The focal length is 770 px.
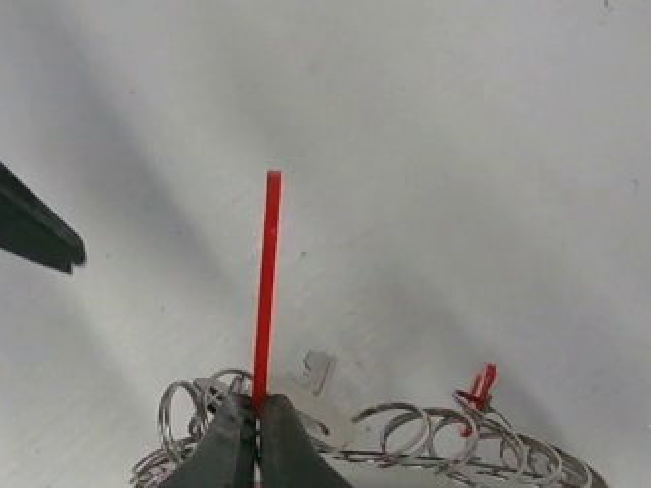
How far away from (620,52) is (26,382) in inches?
11.33

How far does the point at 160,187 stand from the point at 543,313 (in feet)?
0.562

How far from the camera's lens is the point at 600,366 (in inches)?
11.76

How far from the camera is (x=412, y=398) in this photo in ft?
1.006

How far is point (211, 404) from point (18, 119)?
165 mm

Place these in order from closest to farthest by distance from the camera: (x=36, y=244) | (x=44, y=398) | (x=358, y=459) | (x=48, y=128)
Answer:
(x=36, y=244) < (x=358, y=459) < (x=44, y=398) < (x=48, y=128)

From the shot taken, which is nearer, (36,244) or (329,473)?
(329,473)

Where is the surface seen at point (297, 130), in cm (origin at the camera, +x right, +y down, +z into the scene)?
(-1.3, -4.8, 33.7)

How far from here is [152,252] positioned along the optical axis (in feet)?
1.101

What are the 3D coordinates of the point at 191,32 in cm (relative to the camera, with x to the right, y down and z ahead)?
(-6.1, -9.5, 35.4)

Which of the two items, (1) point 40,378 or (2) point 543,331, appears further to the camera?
(1) point 40,378

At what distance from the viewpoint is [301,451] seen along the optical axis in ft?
0.357

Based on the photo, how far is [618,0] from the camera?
32.7 centimetres

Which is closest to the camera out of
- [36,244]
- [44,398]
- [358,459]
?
[36,244]

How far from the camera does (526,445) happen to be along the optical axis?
0.296 metres

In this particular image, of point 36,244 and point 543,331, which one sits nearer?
point 36,244

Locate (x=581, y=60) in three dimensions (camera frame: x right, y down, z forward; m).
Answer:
(0.102, -0.073, 0.324)

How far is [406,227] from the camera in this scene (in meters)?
0.321

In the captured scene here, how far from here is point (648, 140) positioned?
0.314m

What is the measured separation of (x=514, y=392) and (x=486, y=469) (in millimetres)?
32

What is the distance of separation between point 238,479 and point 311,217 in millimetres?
235

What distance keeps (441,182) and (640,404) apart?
0.379 feet

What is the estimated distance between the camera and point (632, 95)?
0.318 m
